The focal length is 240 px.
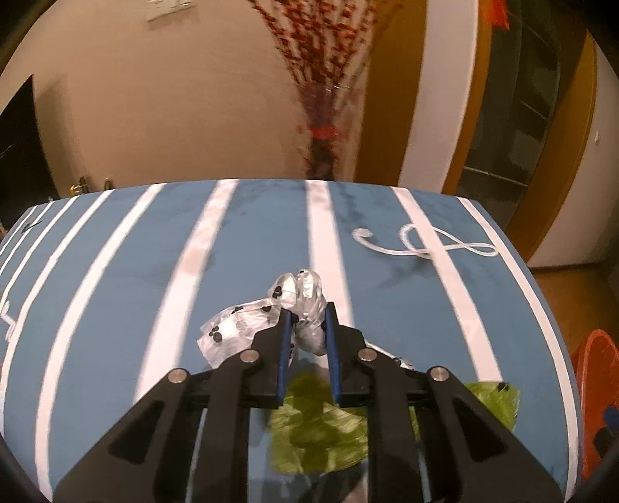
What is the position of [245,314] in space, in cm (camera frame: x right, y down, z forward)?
(-3.5, 3.4, 12.6)

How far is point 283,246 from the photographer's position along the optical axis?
236mm

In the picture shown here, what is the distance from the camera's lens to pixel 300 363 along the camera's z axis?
15.2 centimetres

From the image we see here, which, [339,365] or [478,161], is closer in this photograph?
[339,365]

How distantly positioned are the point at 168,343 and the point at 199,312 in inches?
1.49

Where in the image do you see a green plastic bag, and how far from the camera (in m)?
(321,422), 0.117 m

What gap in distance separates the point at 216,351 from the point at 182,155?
0.783 meters

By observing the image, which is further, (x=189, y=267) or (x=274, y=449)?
(x=189, y=267)

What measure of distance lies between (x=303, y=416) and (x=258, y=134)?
2.398 ft

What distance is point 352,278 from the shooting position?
21.1 cm

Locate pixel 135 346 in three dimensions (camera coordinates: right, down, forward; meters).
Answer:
(-0.139, 0.076, 0.143)

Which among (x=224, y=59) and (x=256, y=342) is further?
(x=224, y=59)

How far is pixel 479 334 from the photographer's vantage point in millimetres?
166

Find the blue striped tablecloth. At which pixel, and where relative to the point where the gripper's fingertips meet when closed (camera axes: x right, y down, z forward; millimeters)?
(155, 271), offset (-151, -16, 70)

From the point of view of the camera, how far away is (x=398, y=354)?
0.519 feet

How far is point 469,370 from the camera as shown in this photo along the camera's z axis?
0.143m

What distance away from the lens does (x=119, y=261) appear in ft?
0.673

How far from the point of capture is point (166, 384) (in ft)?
0.182

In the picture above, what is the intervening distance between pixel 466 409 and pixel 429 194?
0.363 m
